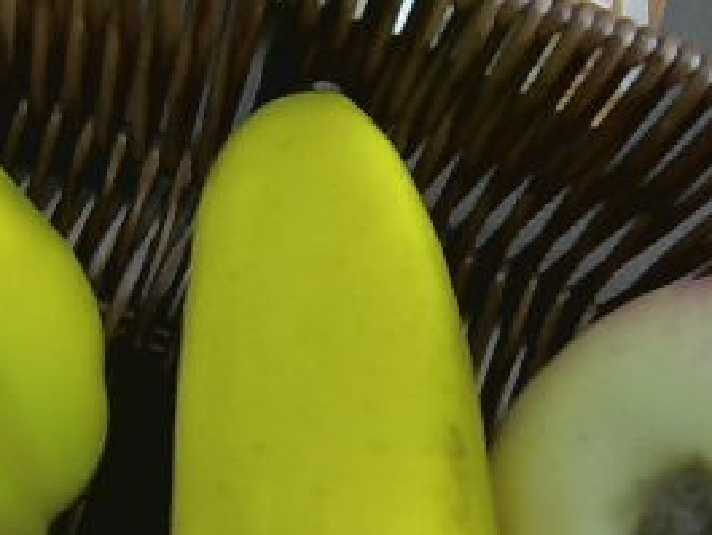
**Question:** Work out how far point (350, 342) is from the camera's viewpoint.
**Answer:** Maybe 14.0 centimetres.

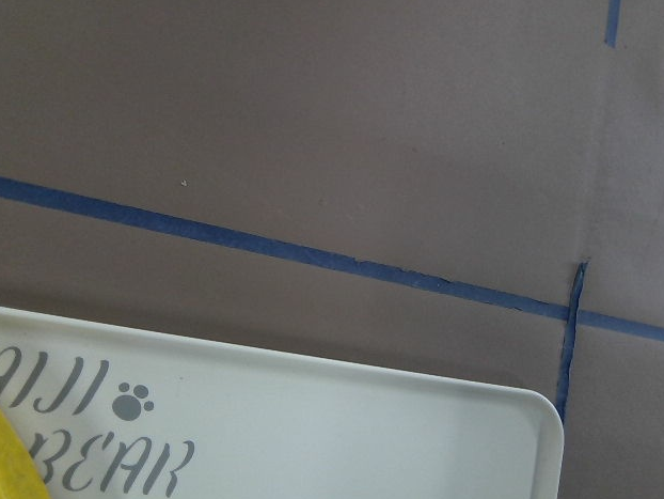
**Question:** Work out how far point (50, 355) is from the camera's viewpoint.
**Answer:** Maybe 24.7 centimetres.

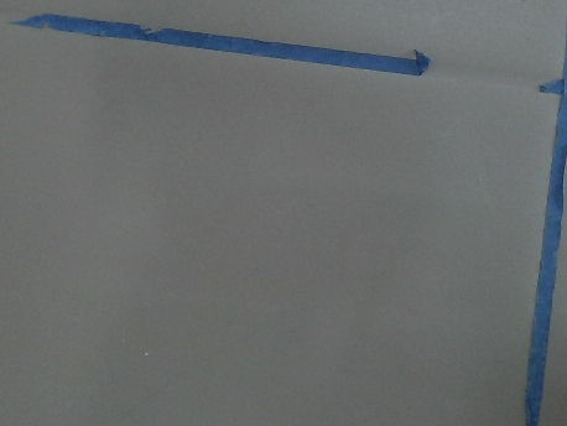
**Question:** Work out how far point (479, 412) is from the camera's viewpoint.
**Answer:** Maybe 34.2 centimetres.

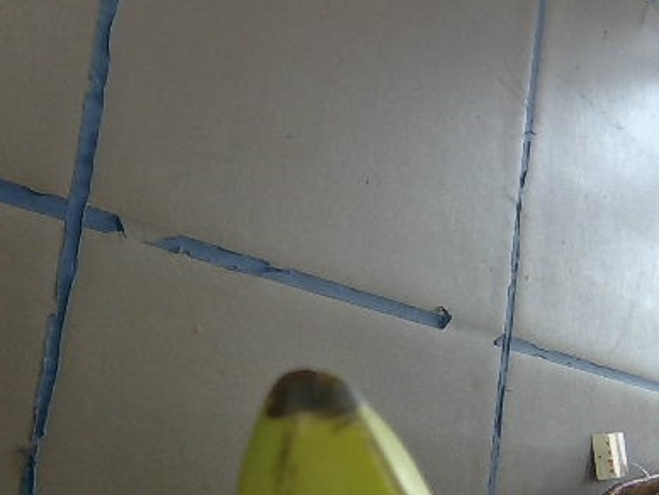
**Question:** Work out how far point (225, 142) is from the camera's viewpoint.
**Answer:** Maybe 42.7 centimetres.

